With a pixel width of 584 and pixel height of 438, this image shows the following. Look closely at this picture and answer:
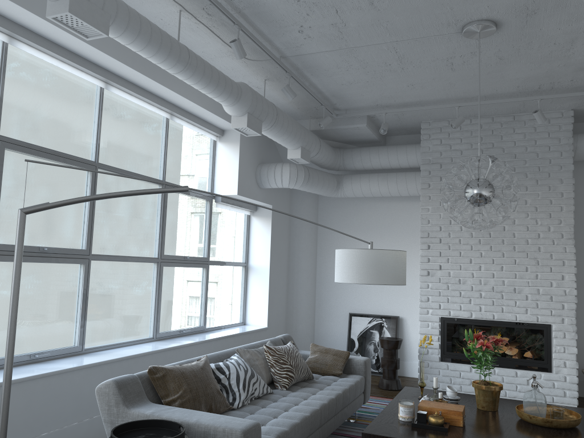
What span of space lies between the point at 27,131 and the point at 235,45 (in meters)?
17.3

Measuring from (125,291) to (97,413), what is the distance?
19.4m

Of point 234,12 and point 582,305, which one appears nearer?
point 234,12

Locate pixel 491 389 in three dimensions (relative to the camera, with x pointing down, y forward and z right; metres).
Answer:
(1.18, 3.49, 1.38)

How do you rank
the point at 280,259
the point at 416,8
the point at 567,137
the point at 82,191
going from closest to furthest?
the point at 416,8
the point at 567,137
the point at 280,259
the point at 82,191

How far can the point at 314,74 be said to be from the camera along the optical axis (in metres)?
4.90

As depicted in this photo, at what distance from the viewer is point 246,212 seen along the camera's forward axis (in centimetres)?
661

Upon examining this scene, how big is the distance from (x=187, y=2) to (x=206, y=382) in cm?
265

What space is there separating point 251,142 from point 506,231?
10.3 feet

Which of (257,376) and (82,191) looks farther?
(82,191)

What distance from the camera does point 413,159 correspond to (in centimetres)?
639

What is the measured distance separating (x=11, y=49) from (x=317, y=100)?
16.8 m

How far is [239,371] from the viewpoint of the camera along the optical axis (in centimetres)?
360

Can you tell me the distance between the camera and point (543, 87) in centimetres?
503

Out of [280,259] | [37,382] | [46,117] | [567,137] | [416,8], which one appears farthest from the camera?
[46,117]

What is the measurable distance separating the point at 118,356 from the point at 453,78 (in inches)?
155

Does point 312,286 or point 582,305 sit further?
point 312,286

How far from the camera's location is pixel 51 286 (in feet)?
62.8

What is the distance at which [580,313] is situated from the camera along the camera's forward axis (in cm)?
590

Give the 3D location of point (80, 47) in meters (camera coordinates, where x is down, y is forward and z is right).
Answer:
(-1.28, 3.78, -1.58)

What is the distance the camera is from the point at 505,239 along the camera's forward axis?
577cm

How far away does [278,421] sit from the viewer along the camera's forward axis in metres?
3.09

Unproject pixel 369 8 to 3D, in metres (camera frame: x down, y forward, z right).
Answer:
(-1.52, 3.65, 0.56)
